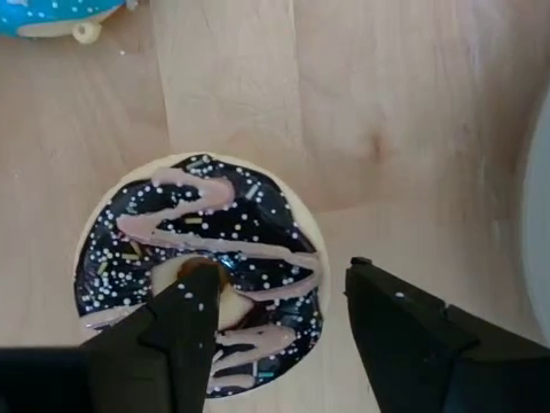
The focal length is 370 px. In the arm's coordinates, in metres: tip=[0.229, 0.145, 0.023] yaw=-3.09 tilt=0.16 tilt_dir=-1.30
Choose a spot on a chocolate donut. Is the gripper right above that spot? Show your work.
Chocolate donut: at (268, 225)
Going straight down, the gripper lands at: (281, 267)
Offset right in the picture ≈ -0.004 m
Offset up in the picture ≈ 0.013 m
Picture right, in the arm's axes = (cos(yaw), sin(yaw)) = (cos(-3.09), sin(-3.09)) = (-0.999, -0.052)
Picture up, in the arm's axes = (-sin(yaw), cos(yaw)) = (0.052, -0.999)
Move = offset right · picture right + offset up · picture up = -0.004 · (-0.999, -0.052) + 0.013 · (0.052, -0.999) = (0.005, -0.013) m
Target = tip + move = (0.229, 0.145) + (0.005, -0.013) = (0.234, 0.132) m
Length of the move = √(0.005² + (-0.013)²) = 0.014 m
Lined up (within 0.02 m)? 0.014 < 0.02, so yes
